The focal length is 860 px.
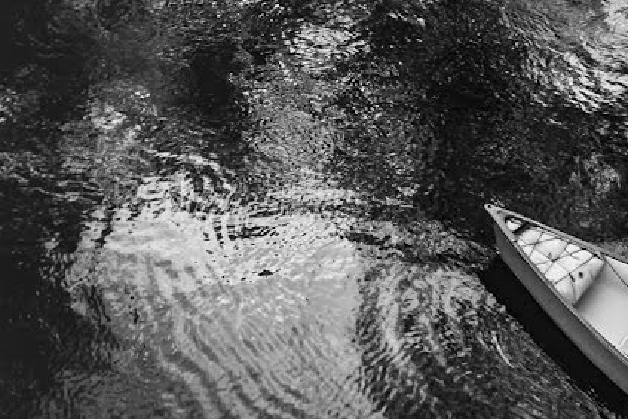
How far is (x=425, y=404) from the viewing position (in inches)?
287

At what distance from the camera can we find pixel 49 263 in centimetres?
876

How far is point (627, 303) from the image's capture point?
7398 millimetres

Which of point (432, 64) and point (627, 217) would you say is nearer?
point (627, 217)

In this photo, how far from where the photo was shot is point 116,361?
25.7ft

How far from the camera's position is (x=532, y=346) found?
7.68 metres

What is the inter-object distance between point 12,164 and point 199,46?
2.79 metres

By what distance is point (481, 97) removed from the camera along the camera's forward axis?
10179 mm

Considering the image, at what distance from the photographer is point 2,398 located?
7634 millimetres

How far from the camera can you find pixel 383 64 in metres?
10.7

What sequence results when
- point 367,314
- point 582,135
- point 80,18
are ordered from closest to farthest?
point 367,314, point 582,135, point 80,18

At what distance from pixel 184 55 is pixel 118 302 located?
3.88m

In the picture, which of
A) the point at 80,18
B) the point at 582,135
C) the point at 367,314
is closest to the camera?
the point at 367,314

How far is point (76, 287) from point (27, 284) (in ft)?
1.64

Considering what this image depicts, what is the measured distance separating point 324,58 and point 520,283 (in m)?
4.17

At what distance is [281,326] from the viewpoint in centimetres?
798

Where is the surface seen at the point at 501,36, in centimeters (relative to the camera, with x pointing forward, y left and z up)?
(1103, -240, 220)

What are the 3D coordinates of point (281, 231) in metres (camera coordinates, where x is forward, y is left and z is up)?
(8.83, 0.33, -0.22)

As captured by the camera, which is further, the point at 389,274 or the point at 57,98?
the point at 57,98

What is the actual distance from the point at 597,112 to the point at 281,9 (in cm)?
437

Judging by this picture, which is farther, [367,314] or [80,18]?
[80,18]

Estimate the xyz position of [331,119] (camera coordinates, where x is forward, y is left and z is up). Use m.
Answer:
(10.02, -0.21, 1.03)

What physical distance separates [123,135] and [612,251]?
549 centimetres
